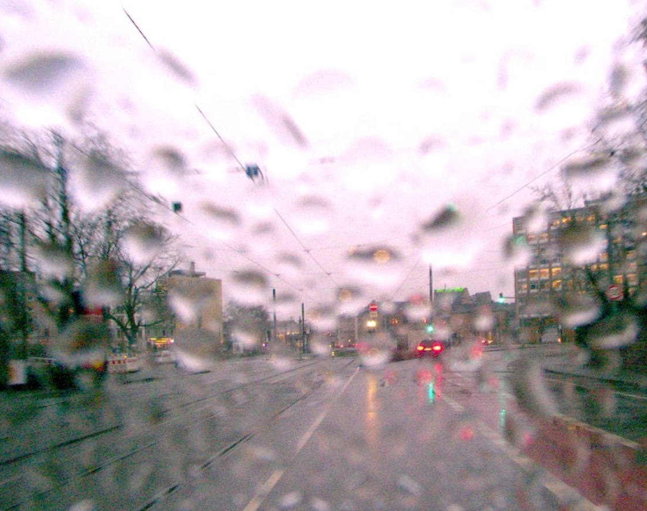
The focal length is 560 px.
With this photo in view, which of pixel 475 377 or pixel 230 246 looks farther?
pixel 475 377

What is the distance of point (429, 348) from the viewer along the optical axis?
41.8 metres

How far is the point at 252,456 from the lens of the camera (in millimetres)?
7576

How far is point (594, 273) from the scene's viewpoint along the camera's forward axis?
70.4ft

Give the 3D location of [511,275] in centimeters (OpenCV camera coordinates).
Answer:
(787, 79, 2266)

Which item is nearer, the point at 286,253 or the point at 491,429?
the point at 491,429

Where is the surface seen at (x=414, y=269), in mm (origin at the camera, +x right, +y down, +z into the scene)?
(6133, 900, 36839)

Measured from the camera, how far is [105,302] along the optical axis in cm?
2891

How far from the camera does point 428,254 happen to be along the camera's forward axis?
40.7 m

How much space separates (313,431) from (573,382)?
51.6 feet

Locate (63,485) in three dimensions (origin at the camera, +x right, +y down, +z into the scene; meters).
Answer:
(-2.91, 2.59, 6.44)

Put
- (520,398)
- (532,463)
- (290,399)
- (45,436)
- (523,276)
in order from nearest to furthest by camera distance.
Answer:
(532,463)
(45,436)
(520,398)
(290,399)
(523,276)

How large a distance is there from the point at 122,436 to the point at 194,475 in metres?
3.84

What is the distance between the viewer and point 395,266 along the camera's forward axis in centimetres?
4125

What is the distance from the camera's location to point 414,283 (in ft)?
121

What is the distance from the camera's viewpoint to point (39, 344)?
4181 centimetres

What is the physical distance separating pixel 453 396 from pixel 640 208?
53.8 ft

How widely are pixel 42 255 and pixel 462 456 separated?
940 inches

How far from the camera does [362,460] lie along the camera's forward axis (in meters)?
34.9

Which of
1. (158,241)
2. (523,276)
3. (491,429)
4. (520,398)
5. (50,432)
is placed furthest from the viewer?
(158,241)

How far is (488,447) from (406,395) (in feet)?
96.0

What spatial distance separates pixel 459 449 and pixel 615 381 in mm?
14545

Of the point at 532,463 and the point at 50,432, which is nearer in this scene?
the point at 532,463
